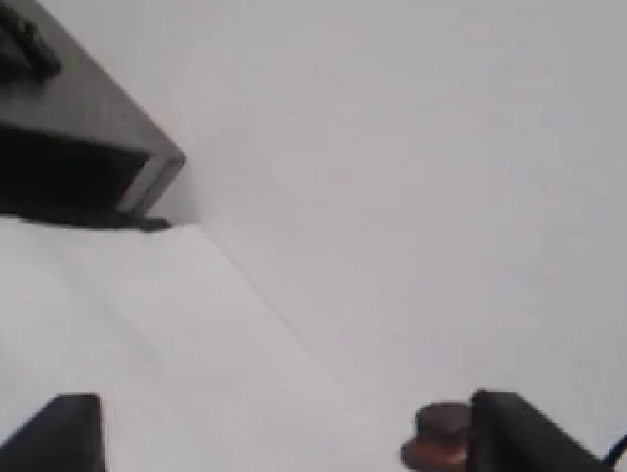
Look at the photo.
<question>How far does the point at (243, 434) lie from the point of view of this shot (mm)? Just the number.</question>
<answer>622</answer>
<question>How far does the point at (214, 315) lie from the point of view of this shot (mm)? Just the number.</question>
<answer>761</answer>
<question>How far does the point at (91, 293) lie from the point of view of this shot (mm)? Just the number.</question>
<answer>630</answer>
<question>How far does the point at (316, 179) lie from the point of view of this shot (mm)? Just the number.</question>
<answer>838</answer>
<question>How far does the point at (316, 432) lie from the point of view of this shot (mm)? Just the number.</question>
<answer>714</answer>
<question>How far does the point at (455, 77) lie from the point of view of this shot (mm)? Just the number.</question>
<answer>774</answer>
